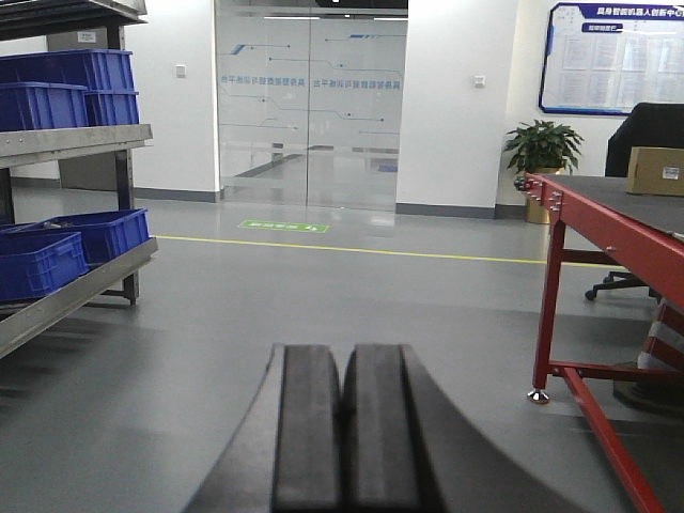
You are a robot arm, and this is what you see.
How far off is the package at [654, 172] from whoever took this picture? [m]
1.74 meters
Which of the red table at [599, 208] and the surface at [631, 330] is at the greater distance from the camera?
The surface at [631, 330]
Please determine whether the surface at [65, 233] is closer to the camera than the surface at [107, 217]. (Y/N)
Y
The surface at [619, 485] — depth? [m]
1.51 meters
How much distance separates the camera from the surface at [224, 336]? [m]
2.34 meters
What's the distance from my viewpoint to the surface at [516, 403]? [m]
1.91 meters
